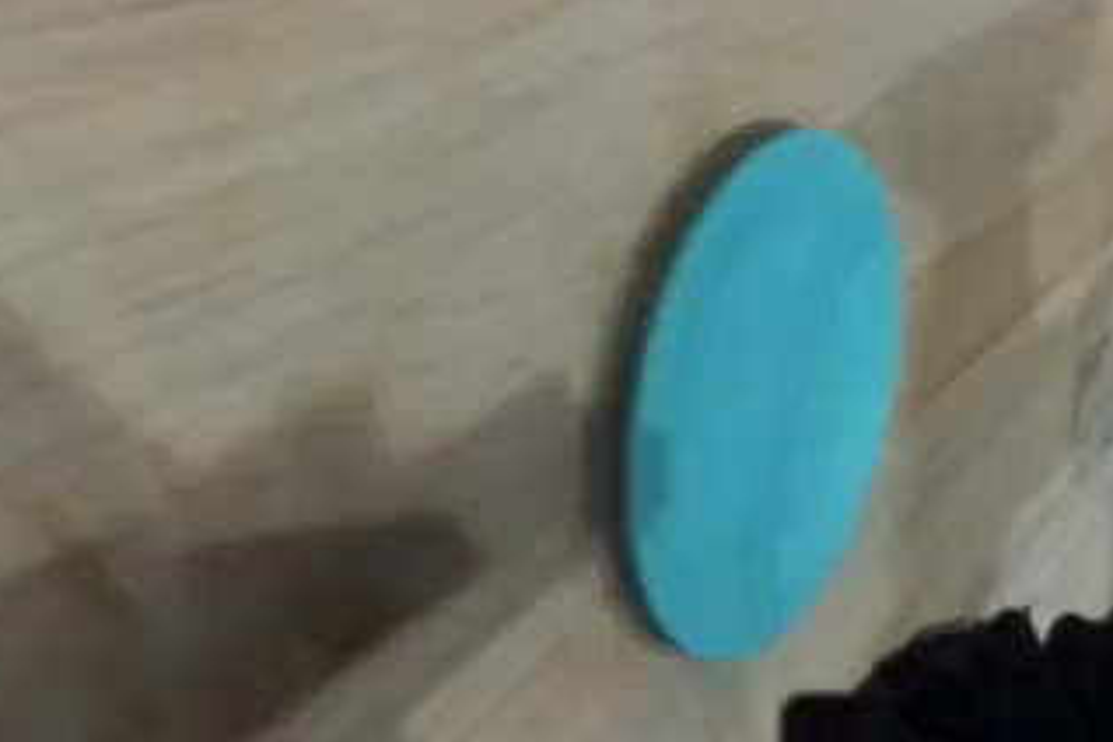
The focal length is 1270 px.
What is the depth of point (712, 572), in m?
0.272
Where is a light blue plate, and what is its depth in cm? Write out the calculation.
Position in the image: (771, 344)
Edge pixels: (717, 656), (812, 132)
Size in the image = √((812 − 717)² + (656 − 132)²) = 533 px
Actual size ≈ 11.3 cm
Depth = focal length × actual size / size in the image = 1270 × 11.3 / 533 = 26.9 cm
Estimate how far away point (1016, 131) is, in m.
0.384
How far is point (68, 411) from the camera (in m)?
0.142
